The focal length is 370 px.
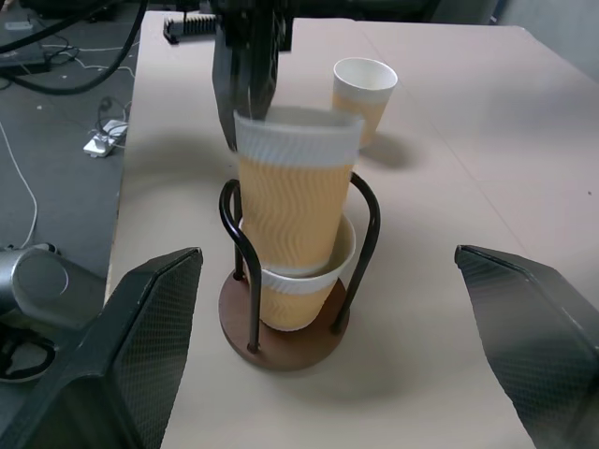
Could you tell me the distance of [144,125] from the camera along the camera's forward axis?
0.430 m

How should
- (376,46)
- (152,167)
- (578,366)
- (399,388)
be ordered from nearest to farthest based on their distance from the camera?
(578,366)
(399,388)
(152,167)
(376,46)

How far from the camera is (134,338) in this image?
0.205 feet

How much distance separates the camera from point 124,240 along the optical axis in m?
0.322

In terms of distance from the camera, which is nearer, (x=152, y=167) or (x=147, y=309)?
(x=147, y=309)

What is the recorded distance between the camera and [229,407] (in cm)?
24.4

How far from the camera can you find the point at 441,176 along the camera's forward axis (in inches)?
16.98

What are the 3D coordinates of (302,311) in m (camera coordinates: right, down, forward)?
(0.006, 0.059, 0.248)

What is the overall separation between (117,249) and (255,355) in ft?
0.499

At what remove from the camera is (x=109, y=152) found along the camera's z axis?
1.496 meters

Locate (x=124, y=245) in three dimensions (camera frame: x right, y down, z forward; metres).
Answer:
(-0.148, 0.019, 0.319)

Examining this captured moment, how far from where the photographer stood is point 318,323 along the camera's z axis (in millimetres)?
283

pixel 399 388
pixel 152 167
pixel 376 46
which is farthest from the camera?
pixel 376 46

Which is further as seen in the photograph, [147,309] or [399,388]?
[399,388]

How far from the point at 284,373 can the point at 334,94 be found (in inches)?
11.87

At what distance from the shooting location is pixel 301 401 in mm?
252

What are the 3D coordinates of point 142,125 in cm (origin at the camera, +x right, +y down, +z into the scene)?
(-17.7, -11.5, 43.0)

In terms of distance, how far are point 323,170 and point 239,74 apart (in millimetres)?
69

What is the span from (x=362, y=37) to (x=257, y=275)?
623mm

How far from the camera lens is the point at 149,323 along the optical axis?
68 millimetres

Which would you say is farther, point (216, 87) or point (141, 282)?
point (216, 87)

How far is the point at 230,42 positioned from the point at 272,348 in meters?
0.201

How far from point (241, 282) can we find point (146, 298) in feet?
0.766
